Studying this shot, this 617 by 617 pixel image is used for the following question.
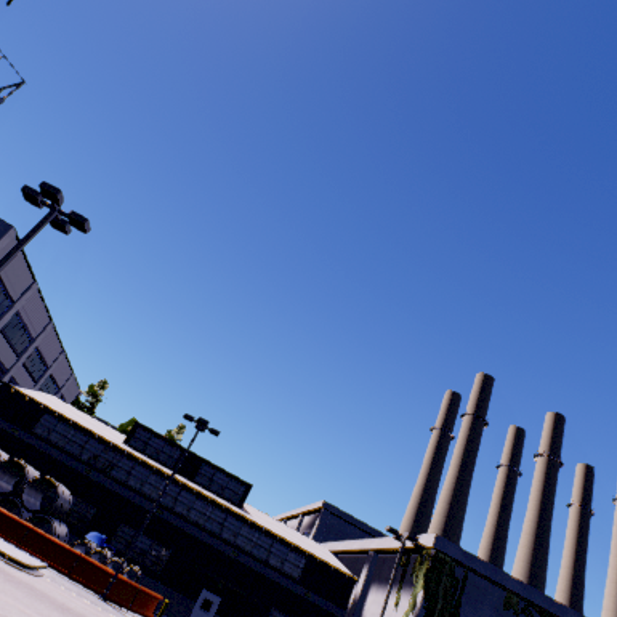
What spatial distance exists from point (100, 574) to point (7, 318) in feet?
69.5

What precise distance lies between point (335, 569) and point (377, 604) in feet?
12.2

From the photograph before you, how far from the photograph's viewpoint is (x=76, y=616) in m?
19.6

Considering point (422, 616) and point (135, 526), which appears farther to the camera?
point (135, 526)

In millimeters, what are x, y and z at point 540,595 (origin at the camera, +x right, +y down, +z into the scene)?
(13760, 16896, 32252)

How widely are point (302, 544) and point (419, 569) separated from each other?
1175 centimetres

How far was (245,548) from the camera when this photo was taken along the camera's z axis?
38374 millimetres

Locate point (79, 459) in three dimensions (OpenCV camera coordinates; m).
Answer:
(-16.66, 10.72, 37.59)

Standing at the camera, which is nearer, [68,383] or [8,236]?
[8,236]

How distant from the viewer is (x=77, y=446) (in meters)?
38.0

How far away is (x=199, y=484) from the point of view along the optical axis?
1650 inches

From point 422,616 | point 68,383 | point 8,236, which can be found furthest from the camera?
point 68,383

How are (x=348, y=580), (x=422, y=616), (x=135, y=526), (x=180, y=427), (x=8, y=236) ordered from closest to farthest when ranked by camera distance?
(x=422, y=616) → (x=8, y=236) → (x=135, y=526) → (x=348, y=580) → (x=180, y=427)

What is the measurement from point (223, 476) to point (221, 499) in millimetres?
1801

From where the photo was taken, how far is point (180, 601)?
37596 mm

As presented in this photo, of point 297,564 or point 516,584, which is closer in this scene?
point 516,584

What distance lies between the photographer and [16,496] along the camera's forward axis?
100 feet

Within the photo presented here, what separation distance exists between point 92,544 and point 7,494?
584cm

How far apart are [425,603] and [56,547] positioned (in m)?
20.6

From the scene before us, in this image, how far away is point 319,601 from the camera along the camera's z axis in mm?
38205

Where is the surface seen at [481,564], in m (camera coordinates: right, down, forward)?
(10.23, 15.09, 32.03)

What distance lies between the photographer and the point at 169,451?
4244 centimetres

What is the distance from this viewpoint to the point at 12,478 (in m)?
33.5
